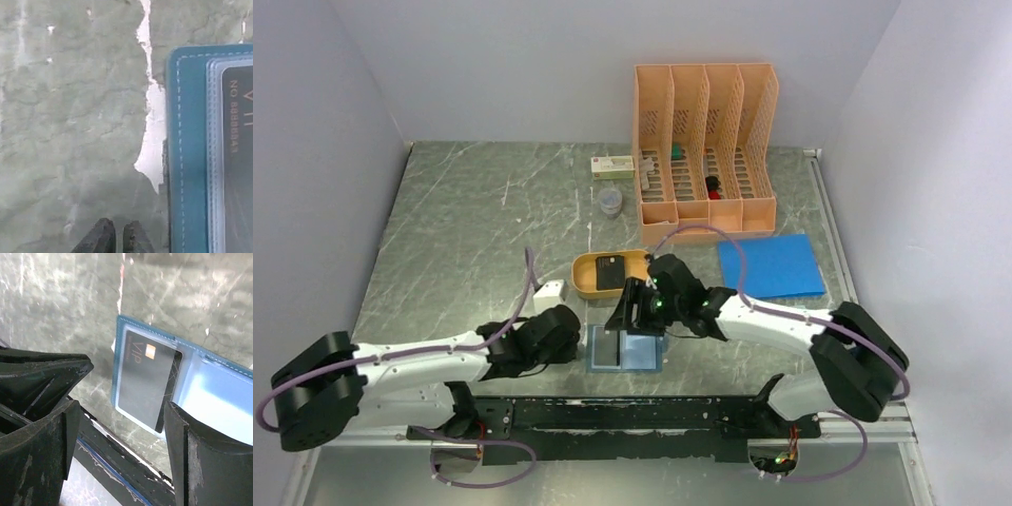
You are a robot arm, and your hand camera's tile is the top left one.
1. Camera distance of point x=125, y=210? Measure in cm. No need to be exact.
approx. 16 cm
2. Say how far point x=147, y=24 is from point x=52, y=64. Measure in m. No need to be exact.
approx. 0.03 m
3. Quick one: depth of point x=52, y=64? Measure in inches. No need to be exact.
approx. 6 in
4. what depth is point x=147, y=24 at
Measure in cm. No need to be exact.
approx. 16 cm
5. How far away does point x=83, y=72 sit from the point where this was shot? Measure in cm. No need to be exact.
approx. 15 cm
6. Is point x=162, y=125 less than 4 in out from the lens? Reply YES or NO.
NO
